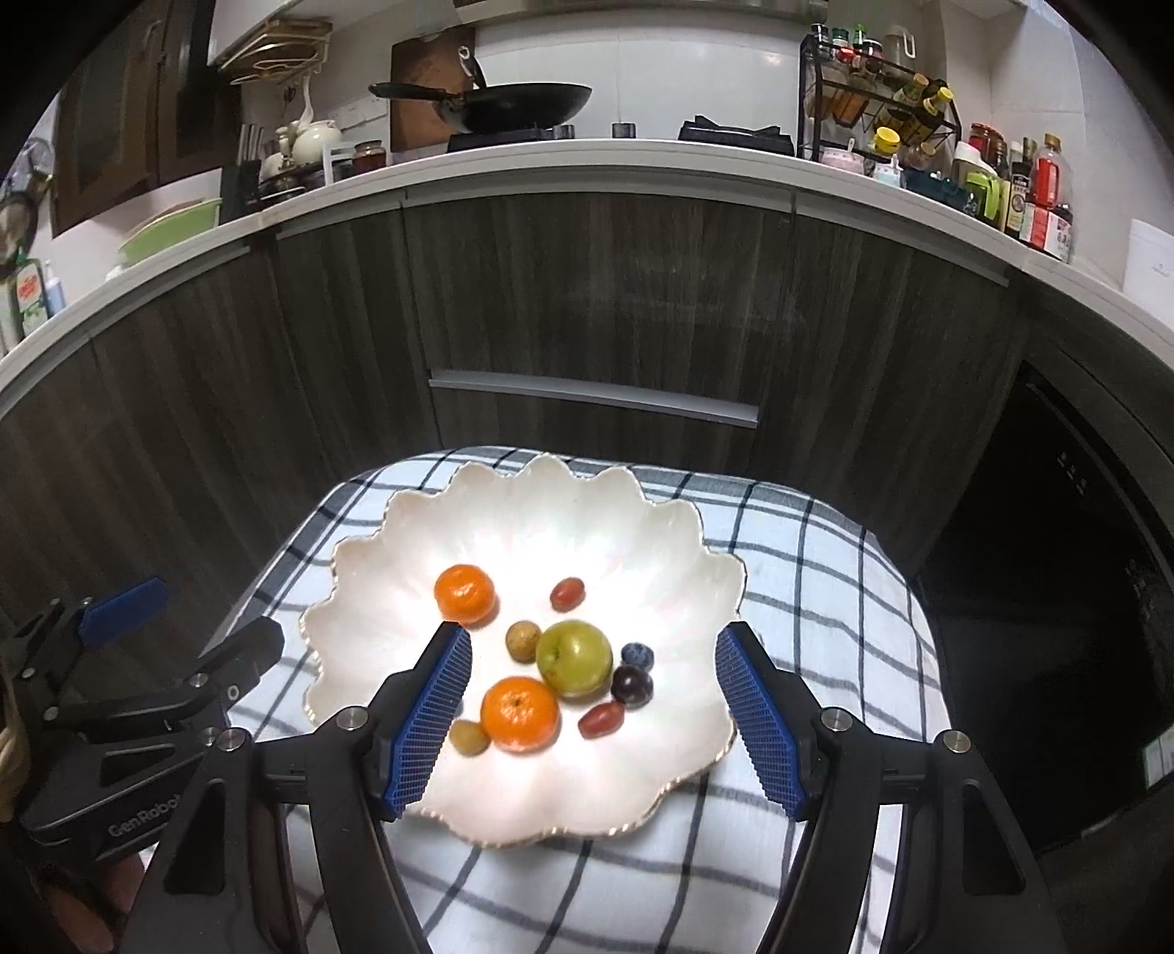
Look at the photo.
1. How must the green apple seen at <572, 650> translate in the camera frame (left/right, up/down, forward/back) to arrive where the white scalloped bowl seen at <544, 525> is? Give it in mm. A rough figure will do.
28 mm left, then 70 mm up, then 112 mm forward.
2. Is the green apple under 24 mm wide? Write 1 for yes and 0 for no.
0
3. Camera directions only: what left/right, up/down and forward/back move takes the blueberry seen at <633, 654> to the white scalloped bowl seen at <544, 525>? Give it in mm. A rough figure will do.
67 mm left, then 81 mm up, then 84 mm forward.
